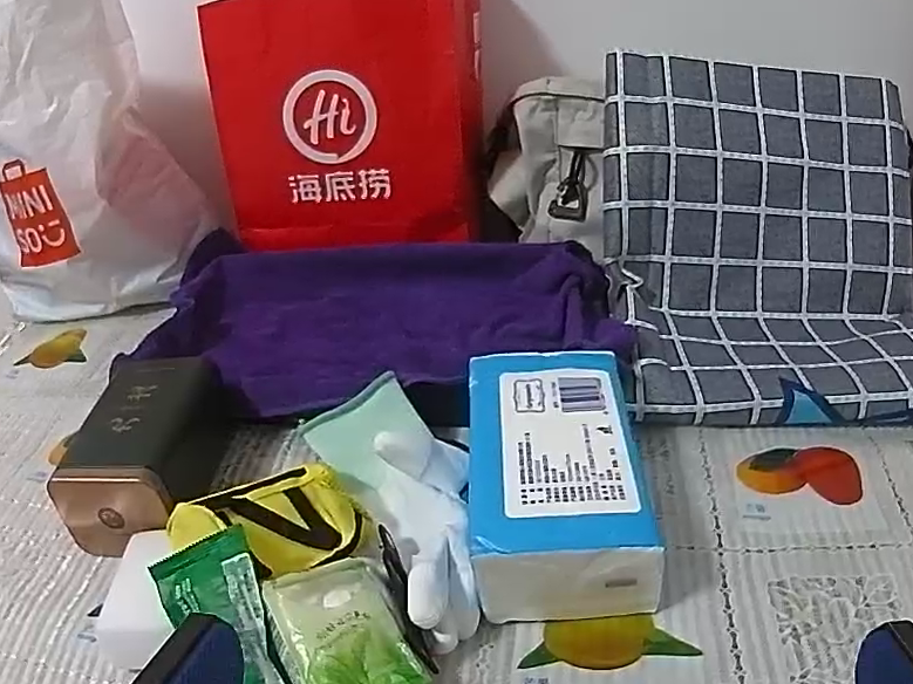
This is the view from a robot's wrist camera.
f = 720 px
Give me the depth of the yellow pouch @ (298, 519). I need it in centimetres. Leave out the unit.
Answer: 37.1
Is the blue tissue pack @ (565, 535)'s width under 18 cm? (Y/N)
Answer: Y
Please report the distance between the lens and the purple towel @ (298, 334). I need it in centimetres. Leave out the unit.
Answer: 55.9
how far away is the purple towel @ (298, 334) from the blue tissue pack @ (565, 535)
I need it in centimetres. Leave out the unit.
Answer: 33.9
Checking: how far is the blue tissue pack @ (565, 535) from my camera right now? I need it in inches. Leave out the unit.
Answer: 12.8
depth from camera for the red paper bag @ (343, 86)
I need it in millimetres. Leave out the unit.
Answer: 542
